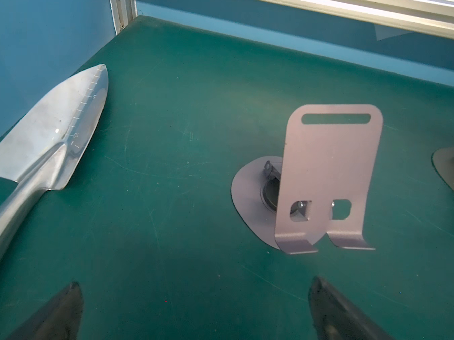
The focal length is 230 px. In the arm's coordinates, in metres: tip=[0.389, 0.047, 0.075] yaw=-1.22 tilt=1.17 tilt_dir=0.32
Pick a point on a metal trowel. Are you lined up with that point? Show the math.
Metal trowel: at (36, 156)
Going straight down, the gripper lands at: (184, 316)
Gap right in the image ≈ -0.125 m
Gap up in the image ≈ 0.101 m
Image right, in the arm's axes = (cos(yaw), sin(yaw)) = (cos(-1.22), sin(-1.22)) = (0.344, -0.939)
Image up, in the arm's axes = (-sin(yaw), cos(yaw)) = (0.939, 0.344)
Move = gap right · image right + gap up · image up = -0.125 · (0.344, -0.939) + 0.101 · (0.939, 0.344) = (0.052, 0.152) m
Goal = tip + move = (0.389, 0.047) + (0.052, 0.152) = (0.441, 0.199) m
Length of the move = √(0.052² + 0.152²) = 0.161 m
Lined up (within 0.02 m)? 0.161 ≥ 0.02, so no
